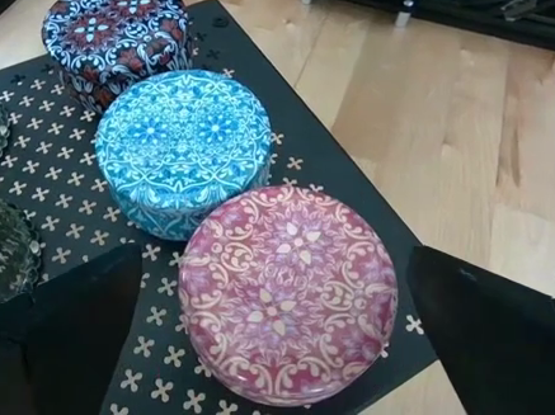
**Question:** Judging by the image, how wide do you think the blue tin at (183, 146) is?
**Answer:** 0.062m.

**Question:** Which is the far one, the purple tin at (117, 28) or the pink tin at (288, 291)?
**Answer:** The purple tin.

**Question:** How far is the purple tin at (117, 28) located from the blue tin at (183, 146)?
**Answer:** 0.064m.

